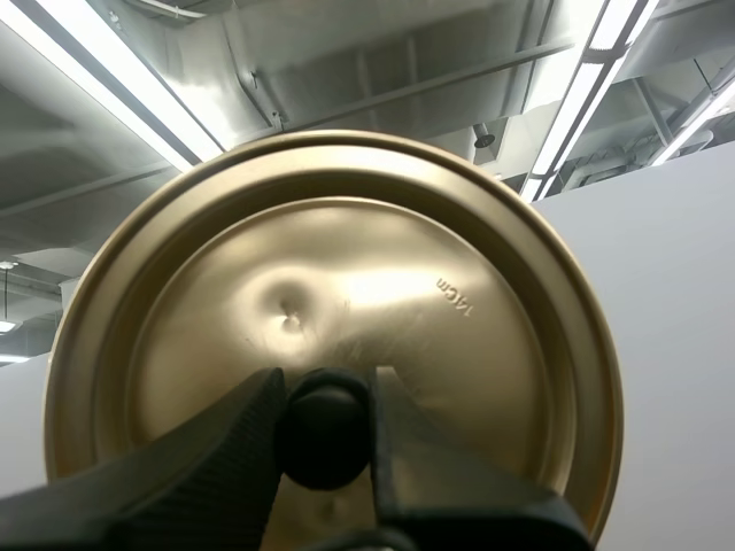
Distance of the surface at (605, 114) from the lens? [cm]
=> 383 cm
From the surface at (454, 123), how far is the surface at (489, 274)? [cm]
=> 258 cm
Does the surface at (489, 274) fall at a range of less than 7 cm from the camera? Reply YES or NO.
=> NO
